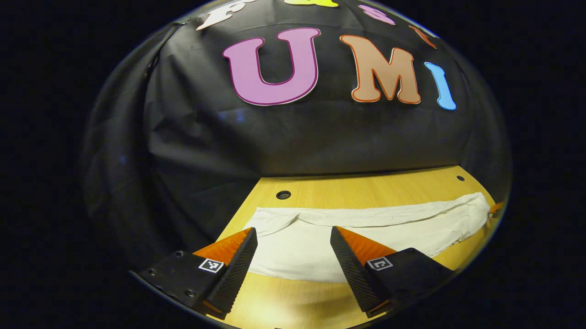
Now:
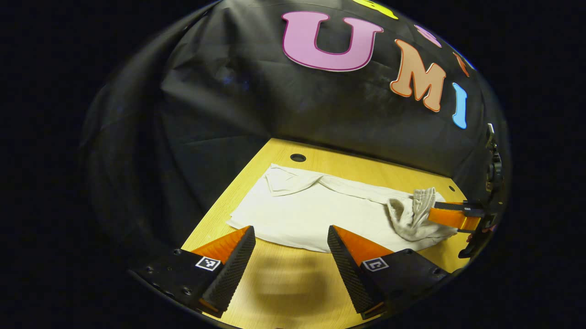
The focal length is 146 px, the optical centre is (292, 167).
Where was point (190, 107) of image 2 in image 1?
[181, 164]
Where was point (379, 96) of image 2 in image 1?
[346, 111]
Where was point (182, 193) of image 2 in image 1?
[196, 237]
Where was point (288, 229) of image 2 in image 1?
[272, 264]
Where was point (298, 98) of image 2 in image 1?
[267, 139]
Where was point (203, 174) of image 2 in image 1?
[210, 219]
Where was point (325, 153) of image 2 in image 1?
[311, 184]
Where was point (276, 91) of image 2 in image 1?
[246, 137]
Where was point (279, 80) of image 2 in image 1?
[245, 126]
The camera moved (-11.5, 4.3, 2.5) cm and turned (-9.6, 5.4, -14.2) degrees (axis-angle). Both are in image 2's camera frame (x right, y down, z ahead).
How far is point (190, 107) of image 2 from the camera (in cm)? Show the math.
Match in image 1: (181, 164)
Lens distortion: too large to triangulate
Depth: about 41.8 cm
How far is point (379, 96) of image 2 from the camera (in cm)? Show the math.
Match in image 1: (346, 111)
Lens distortion: too large to triangulate
Depth: about 37.3 cm
